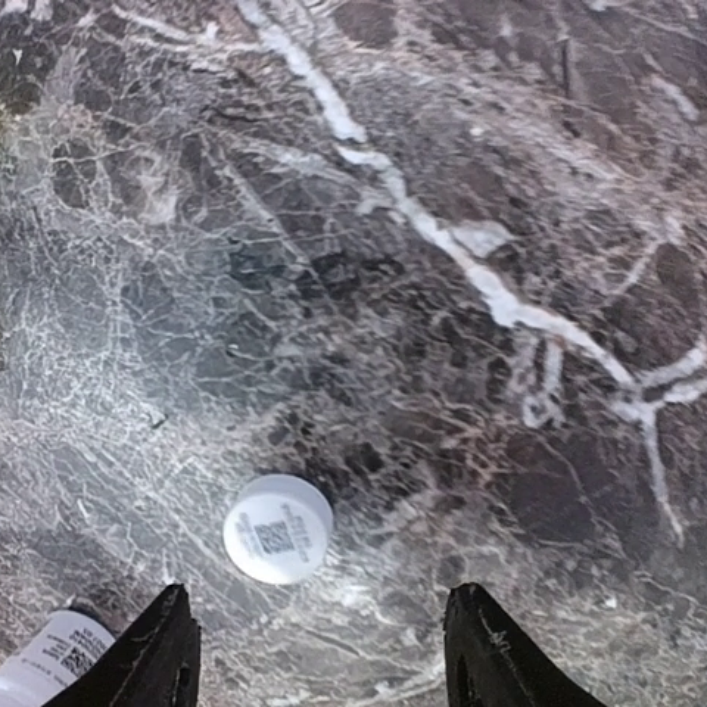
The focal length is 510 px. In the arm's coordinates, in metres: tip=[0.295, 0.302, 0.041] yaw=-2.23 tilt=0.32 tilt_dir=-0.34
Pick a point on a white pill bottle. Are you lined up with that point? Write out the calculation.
White pill bottle: at (74, 639)
Going straight down, the gripper lands at: (331, 563)
Error right in the image ≈ -0.078 m
Error up in the image ≈ -0.039 m
Image right, in the arm's axes = (cos(yaw), sin(yaw)) = (cos(-2.23), sin(-2.23)) = (-0.612, -0.790)
Image up, in the arm's axes = (-sin(yaw), cos(yaw)) = (0.790, -0.612)
Move = error right × image right + error up × image up = -0.078 × (-0.612, -0.790) + (-0.039) × (0.790, -0.612) = (0.017, 0.085) m
Target = tip + move = (0.295, 0.302) + (0.017, 0.085) = (0.312, 0.387) m
Distance to move = √(0.017² + 0.085²) = 0.087 m
Lined up (within 0.02 m)? 0.087 ≥ 0.02, so no
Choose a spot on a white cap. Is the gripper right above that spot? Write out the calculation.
White cap: at (280, 522)
Going straight down, the gripper lands at: (331, 563)
Error right in the image ≈ -0.011 m
Error up in the image ≈ 0.011 m
Image right, in the arm's axes = (cos(yaw), sin(yaw)) = (cos(-2.23), sin(-2.23)) = (-0.612, -0.790)
Image up, in the arm's axes = (-sin(yaw), cos(yaw)) = (0.790, -0.612)
Move = error right × image right + error up × image up = -0.011 × (-0.612, -0.790) + 0.011 × (0.790, -0.612) = (0.015, 0.002) m
Target = tip + move = (0.295, 0.302) + (0.015, 0.002) = (0.310, 0.304) m
Distance to move = √(0.015² + 0.002²) = 0.015 m
Lined up (within 0.02 m)? 0.015 < 0.02, so yes
